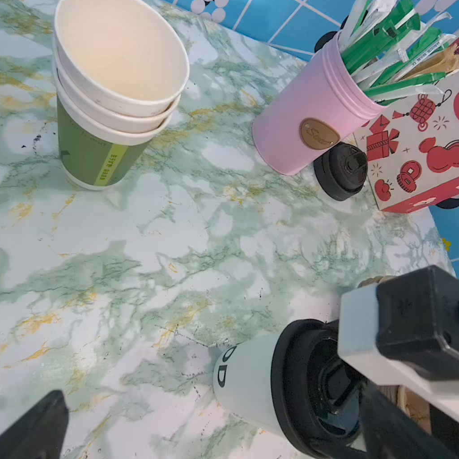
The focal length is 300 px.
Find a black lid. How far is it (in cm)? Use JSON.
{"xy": [341, 165], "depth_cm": 48.5}
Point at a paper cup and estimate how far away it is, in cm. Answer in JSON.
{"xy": [99, 152], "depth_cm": 23.6}
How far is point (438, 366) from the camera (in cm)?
11.0
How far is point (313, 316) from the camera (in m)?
0.402
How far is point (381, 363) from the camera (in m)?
0.118
